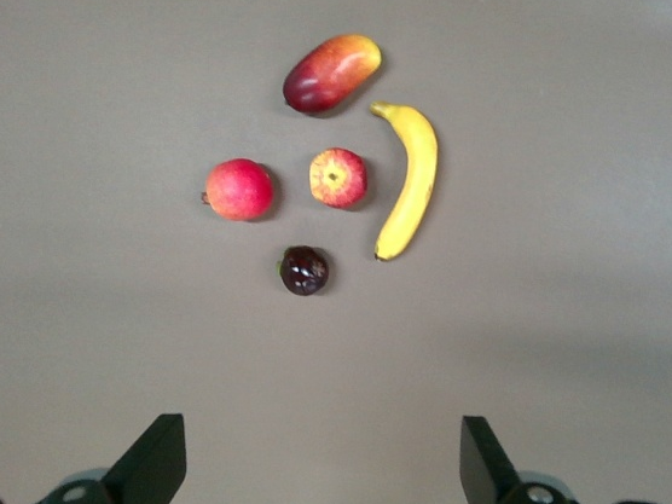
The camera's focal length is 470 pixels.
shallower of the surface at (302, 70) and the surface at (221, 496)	The surface at (302, 70)
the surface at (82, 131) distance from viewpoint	65.3 centimetres
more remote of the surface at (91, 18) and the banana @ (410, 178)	The surface at (91, 18)
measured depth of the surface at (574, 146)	54.5 centimetres
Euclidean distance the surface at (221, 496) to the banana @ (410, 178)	51.0 centimetres
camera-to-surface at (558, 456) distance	57.0 centimetres
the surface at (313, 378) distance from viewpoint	62.1 centimetres
